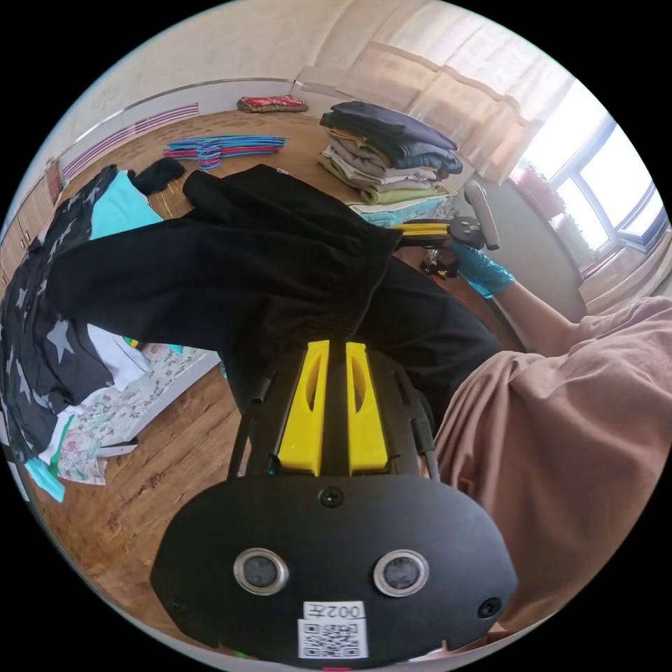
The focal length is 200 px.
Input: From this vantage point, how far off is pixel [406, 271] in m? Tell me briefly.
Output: Pixel [406, 271] sits 0.384 meters from the camera.
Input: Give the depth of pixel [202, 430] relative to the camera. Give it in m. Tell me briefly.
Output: Pixel [202, 430] is at a depth of 0.750 meters.
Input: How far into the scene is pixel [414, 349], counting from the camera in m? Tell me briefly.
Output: Pixel [414, 349] has a depth from the camera of 0.317 meters.
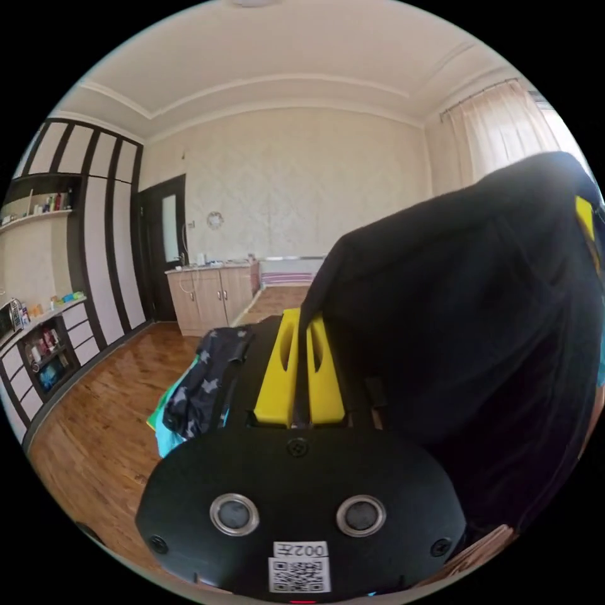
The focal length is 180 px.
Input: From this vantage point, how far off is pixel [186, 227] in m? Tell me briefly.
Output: Pixel [186, 227] sits 2.520 meters from the camera.
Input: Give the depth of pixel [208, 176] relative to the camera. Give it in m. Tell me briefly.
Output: Pixel [208, 176] is at a depth of 2.237 meters.
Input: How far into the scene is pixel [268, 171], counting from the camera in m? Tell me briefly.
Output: Pixel [268, 171] has a depth from the camera of 2.272 meters.
